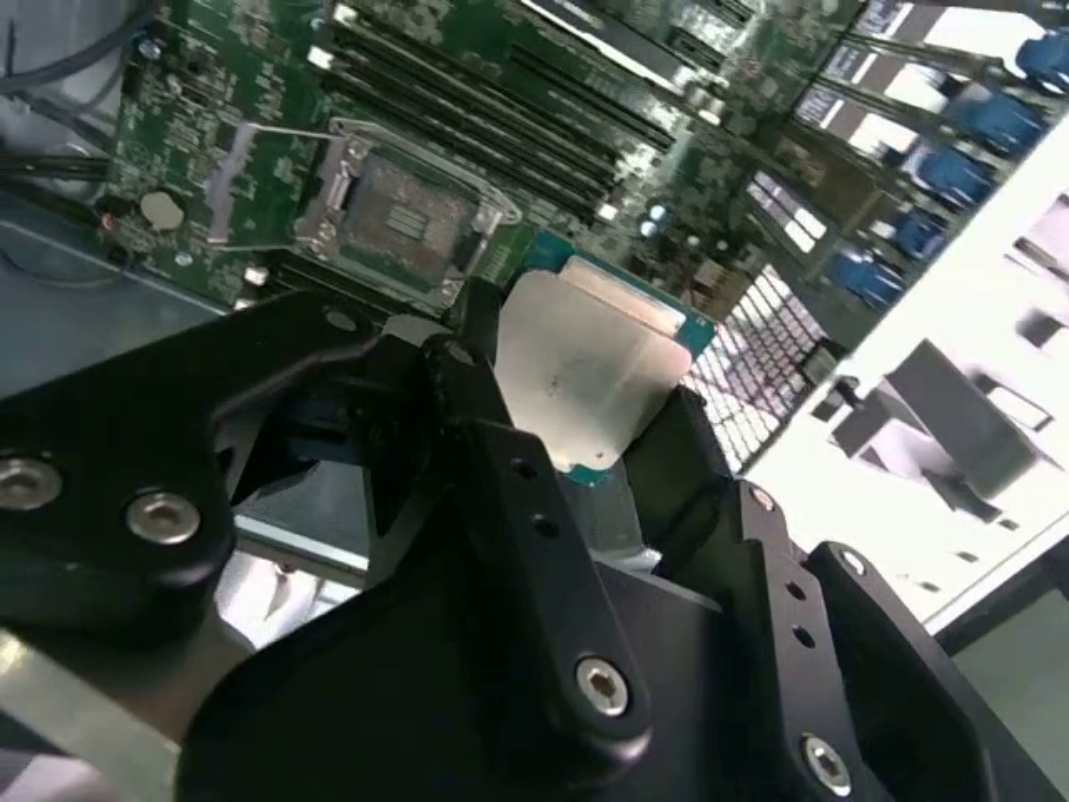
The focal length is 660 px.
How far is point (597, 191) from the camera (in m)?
0.335
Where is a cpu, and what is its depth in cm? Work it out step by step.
Pixel: (593, 366)
Opposite edges: (506, 299), (655, 412)
Size in pixels = sqrt((655 - 506)^2 + (412 - 299)^2) = 187 px
Real size ≈ 4.2 cm
Depth = focal length * real size / size in pixels = 660 * 4.2 / 187 = 14.8 cm
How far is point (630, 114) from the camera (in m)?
0.318
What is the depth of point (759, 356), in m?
0.295
